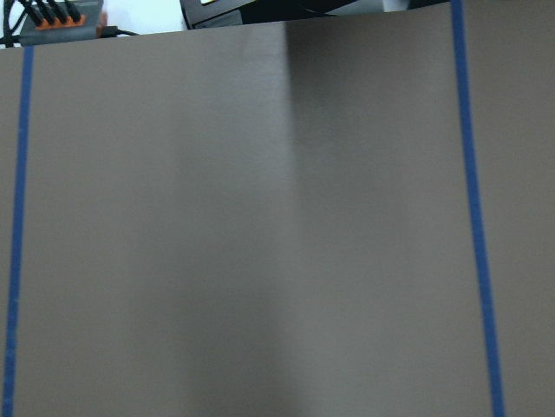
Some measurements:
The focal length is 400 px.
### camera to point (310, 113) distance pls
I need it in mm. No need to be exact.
approximately 360 millimetres

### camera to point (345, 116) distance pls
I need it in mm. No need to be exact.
approximately 357 millimetres

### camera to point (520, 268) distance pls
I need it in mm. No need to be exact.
approximately 330 millimetres

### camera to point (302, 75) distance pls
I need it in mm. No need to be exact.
approximately 366 millimetres

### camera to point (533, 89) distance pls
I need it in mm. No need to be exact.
approximately 352 millimetres

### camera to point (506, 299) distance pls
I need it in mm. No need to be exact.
approximately 327 millimetres

